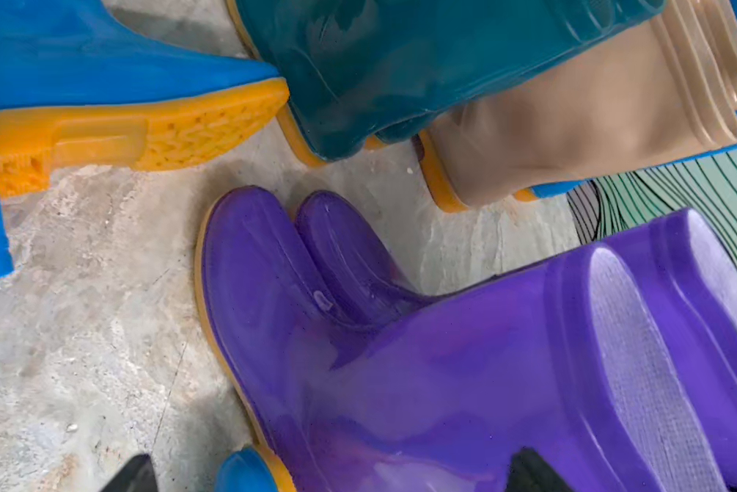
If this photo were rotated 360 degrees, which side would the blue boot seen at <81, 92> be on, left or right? left
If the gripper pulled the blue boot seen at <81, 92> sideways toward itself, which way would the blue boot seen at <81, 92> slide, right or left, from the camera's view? right
